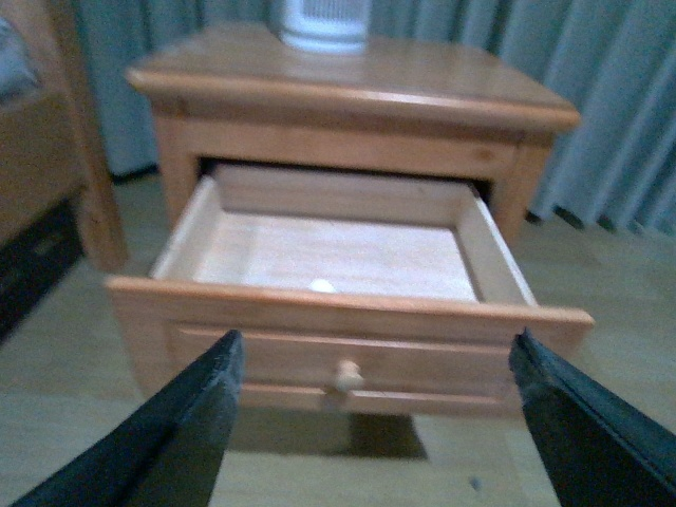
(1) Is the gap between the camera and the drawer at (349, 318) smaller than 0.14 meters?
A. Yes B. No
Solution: B
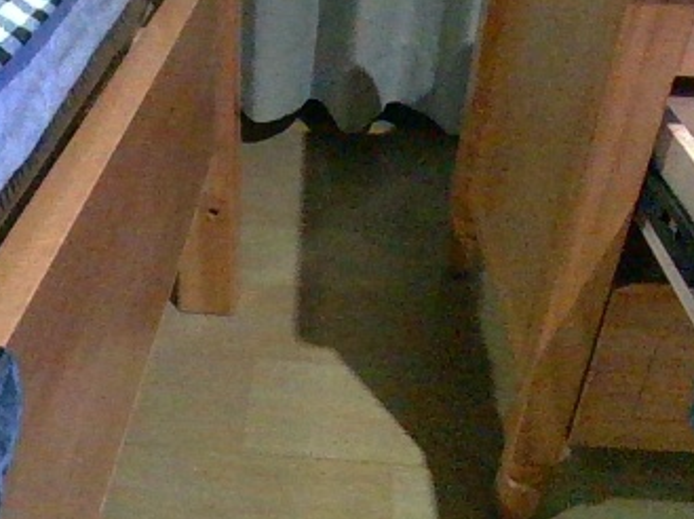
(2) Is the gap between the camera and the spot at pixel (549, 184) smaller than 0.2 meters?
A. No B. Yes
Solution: A
